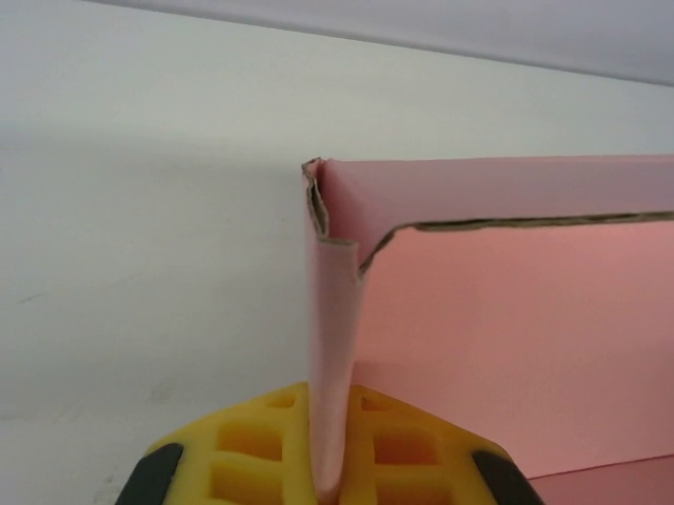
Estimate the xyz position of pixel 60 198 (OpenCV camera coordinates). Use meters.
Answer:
(-0.193, -0.038, 0.290)

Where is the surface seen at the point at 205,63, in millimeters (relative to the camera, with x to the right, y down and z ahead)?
(-123, -183, 397)

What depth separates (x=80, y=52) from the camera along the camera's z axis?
0.373m

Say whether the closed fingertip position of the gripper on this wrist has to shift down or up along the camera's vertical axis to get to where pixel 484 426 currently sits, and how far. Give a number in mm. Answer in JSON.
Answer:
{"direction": "down", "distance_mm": 21}

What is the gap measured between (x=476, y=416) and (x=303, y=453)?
8.3 cm

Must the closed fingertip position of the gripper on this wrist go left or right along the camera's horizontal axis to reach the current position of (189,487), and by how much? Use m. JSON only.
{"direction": "left", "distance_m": 0.021}

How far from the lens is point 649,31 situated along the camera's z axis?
1.687ft

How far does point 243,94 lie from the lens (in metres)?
0.384

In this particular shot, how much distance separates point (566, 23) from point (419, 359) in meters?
0.560

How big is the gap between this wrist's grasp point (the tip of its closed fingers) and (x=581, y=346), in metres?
0.077

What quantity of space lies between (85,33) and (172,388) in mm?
353

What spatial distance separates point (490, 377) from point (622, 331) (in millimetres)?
41

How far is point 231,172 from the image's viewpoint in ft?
1.090

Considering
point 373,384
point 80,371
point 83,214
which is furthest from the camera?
point 83,214

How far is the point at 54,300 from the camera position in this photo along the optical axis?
0.252 m

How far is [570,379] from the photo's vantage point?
12.6cm

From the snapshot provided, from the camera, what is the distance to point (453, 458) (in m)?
0.061

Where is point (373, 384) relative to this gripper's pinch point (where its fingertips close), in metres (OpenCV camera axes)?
(0.009, 0.002, 0.021)

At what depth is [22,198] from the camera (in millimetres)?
284

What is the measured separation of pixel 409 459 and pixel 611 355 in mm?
87

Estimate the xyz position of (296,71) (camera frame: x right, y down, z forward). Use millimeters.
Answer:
(-38, -184, 417)

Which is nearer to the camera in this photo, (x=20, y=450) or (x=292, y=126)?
(x=20, y=450)

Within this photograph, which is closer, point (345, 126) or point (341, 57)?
point (345, 126)

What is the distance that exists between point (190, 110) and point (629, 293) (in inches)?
13.75

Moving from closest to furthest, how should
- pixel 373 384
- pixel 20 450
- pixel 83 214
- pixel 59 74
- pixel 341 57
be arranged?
pixel 373 384
pixel 20 450
pixel 83 214
pixel 59 74
pixel 341 57

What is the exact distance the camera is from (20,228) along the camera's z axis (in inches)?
10.71

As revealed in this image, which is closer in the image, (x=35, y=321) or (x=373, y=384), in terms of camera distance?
(x=373, y=384)
